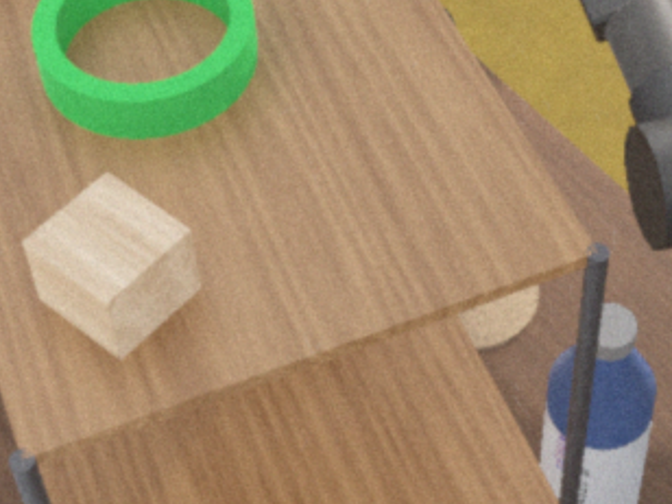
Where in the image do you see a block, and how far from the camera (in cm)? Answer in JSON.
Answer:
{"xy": [114, 265], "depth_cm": 63.6}

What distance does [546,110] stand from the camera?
96.73 inches

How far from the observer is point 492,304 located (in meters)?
1.194

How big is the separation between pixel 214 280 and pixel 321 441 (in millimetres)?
225

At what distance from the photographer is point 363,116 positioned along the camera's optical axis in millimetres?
725

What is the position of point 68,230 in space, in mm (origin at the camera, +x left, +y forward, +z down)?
(101, 647, -8)

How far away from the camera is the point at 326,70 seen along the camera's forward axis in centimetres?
74.2

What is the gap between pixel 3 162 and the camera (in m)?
0.718

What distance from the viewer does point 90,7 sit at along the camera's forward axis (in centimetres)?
76.3

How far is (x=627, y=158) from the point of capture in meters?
1.116

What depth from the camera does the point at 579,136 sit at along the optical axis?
2424mm

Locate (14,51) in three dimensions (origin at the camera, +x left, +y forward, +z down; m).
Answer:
(0.144, 0.758, -0.090)
